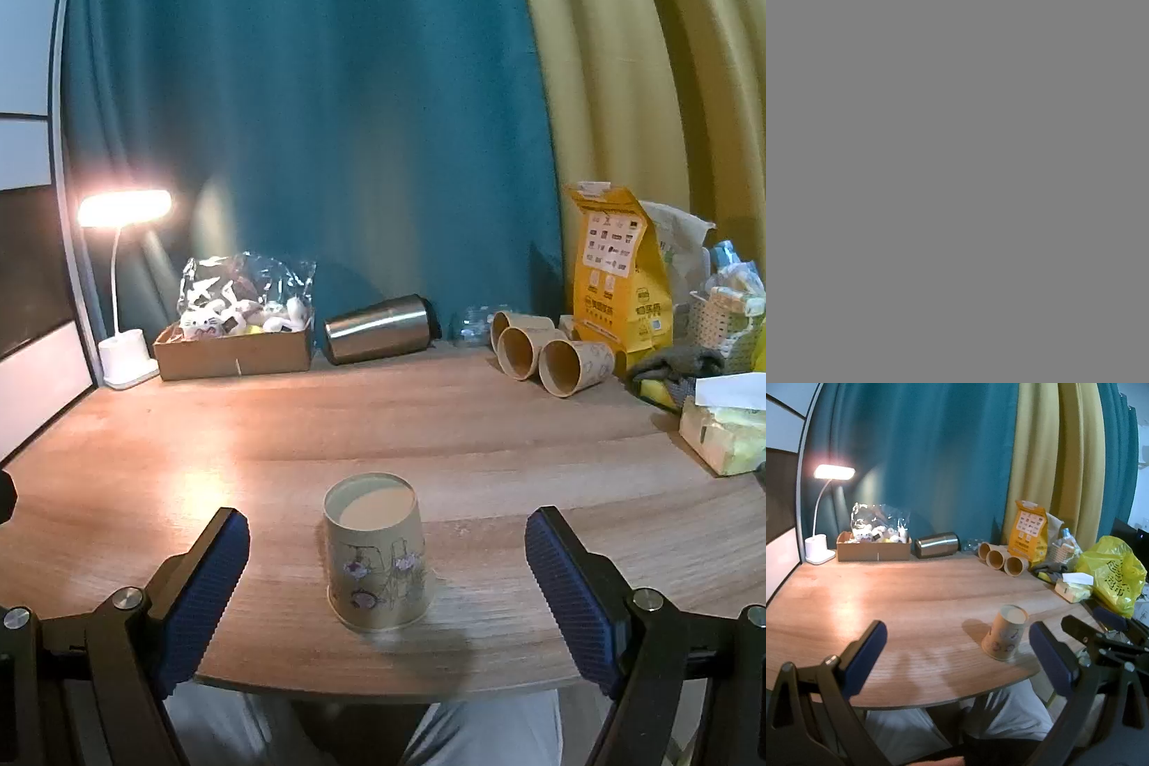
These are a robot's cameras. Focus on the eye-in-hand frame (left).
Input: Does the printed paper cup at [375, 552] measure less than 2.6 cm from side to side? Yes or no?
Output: No
